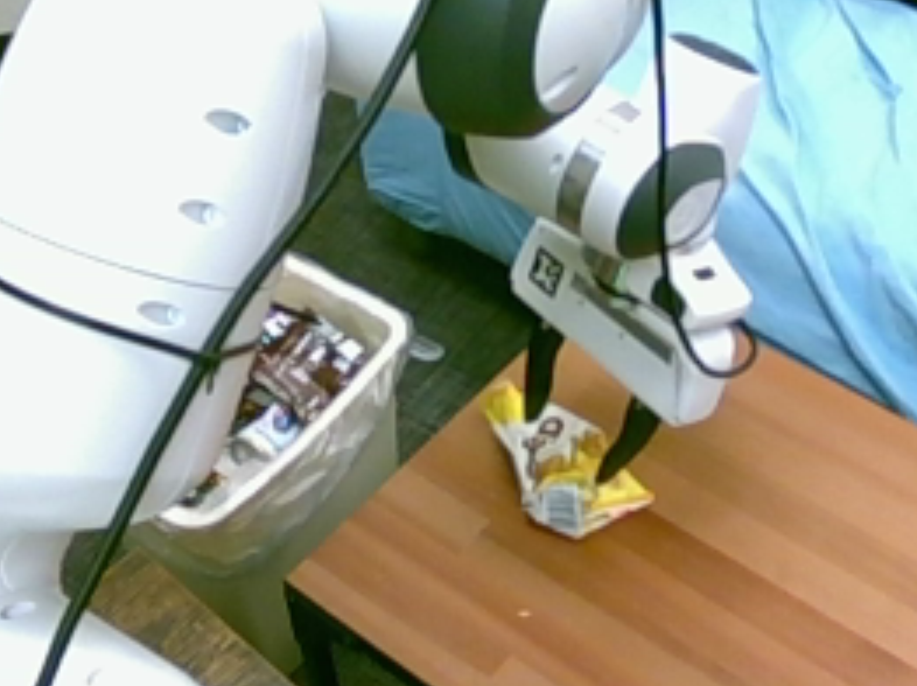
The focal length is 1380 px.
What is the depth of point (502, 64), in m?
0.464
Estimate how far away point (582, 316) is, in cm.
104.2
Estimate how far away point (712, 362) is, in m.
0.967
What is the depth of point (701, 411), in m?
0.988
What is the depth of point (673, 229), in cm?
87.2
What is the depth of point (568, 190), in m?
0.866
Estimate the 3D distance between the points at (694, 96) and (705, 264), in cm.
14.0
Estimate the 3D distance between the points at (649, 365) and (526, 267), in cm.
14.2
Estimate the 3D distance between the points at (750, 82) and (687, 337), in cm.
17.8
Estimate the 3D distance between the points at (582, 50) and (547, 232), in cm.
58.0
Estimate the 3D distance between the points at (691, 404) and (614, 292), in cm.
9.8
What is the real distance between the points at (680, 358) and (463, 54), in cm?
53.6
